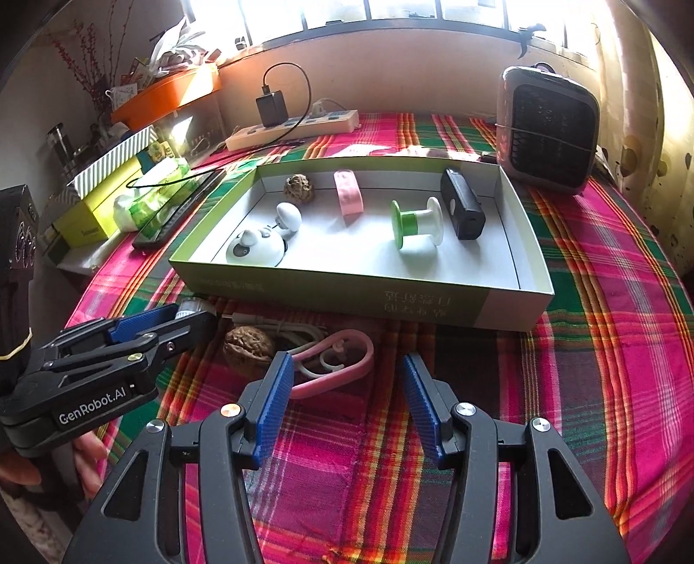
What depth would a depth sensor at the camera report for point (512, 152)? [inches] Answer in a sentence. Seen from the camera, point (512, 152) lies at a depth of 8.1 in.
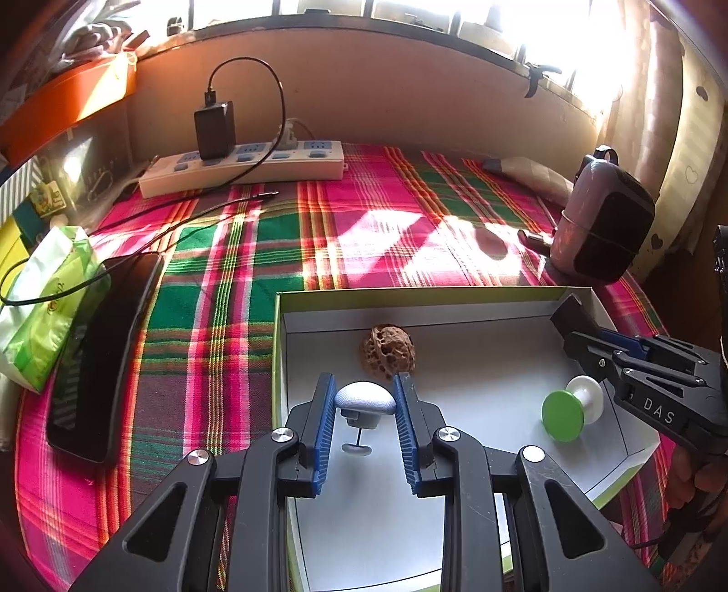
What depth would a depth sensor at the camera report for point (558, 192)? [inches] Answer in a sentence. Seen from the camera, point (558, 192) lies at a depth of 13.5 in.
